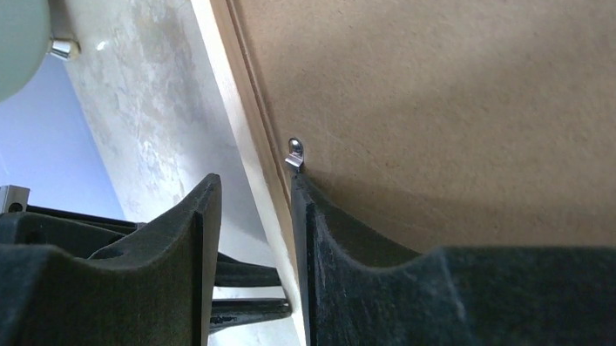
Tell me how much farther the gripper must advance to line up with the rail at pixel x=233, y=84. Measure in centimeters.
About 3.2 centimeters
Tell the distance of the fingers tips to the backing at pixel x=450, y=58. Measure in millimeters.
About 84 millimeters
